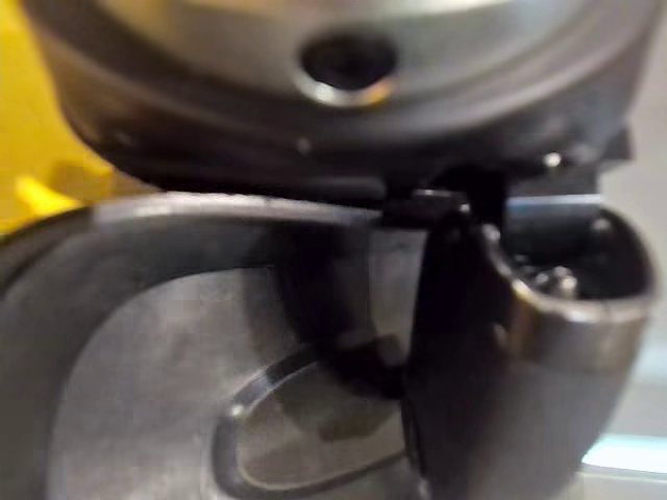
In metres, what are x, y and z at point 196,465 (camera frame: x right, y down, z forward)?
(-0.035, 0.046, 0.072)

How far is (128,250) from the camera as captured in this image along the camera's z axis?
0.169 ft

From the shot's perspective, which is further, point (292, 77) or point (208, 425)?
point (208, 425)

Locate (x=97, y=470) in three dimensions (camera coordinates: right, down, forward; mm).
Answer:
(-49, 40, 60)

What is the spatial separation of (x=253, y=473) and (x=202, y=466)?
1.3 centimetres

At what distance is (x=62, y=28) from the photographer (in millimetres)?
38

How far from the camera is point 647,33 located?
0.074 meters

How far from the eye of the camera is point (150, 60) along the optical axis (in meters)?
0.040

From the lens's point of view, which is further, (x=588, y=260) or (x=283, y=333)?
(x=283, y=333)

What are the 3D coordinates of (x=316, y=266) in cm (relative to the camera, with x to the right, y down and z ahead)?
(-0.7, 0.0, 6.8)

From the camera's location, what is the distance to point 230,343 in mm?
73

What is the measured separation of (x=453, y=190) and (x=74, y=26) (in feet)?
0.193

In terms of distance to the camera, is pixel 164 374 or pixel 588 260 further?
pixel 164 374

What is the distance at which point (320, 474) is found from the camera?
8.2 centimetres

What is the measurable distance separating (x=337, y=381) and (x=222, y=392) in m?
0.028

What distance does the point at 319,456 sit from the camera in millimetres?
81

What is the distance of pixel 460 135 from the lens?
51 mm

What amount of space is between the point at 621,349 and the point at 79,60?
0.257 feet

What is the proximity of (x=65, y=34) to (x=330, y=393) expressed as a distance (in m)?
0.080

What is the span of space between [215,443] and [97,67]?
0.250ft

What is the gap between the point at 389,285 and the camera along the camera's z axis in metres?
0.072
